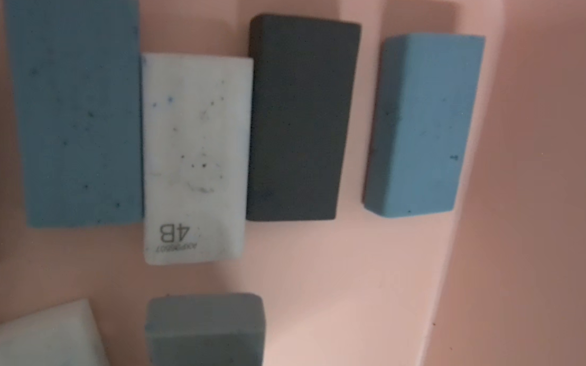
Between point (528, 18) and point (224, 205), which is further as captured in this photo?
point (528, 18)

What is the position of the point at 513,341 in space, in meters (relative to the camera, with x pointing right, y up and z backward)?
(0.058, -0.041, -0.111)

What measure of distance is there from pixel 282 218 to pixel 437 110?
0.05 metres

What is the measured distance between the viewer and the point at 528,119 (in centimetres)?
10.9

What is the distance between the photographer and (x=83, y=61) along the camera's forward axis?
6.0 cm

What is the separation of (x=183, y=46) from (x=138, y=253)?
4.6 centimetres

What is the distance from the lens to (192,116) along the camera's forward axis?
0.236 ft

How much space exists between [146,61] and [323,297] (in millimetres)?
77

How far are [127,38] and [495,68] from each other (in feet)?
0.32

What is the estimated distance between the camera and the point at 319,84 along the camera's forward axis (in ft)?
0.27

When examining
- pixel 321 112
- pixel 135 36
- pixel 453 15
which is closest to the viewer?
pixel 135 36

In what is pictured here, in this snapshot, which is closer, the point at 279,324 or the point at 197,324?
the point at 197,324

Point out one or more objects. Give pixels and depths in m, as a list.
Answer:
- shallow salmon-pink plastic storage box (336, 327): 0.112 m

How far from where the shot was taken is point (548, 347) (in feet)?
0.35

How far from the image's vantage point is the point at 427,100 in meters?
0.10

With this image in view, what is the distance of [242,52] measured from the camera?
82 millimetres

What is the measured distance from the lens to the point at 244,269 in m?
0.09

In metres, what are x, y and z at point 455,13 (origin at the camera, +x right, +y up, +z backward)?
(0.039, 0.040, -0.105)
